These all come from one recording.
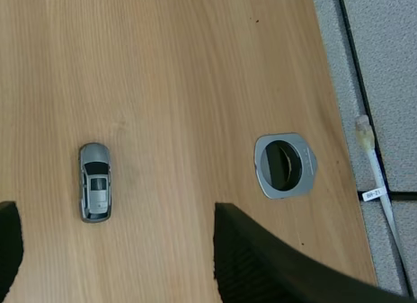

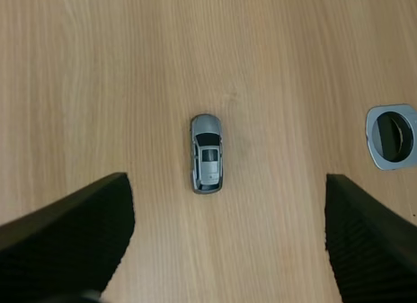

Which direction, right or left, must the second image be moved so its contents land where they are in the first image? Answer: Left.
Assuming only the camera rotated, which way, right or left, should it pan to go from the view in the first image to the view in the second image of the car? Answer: Left.
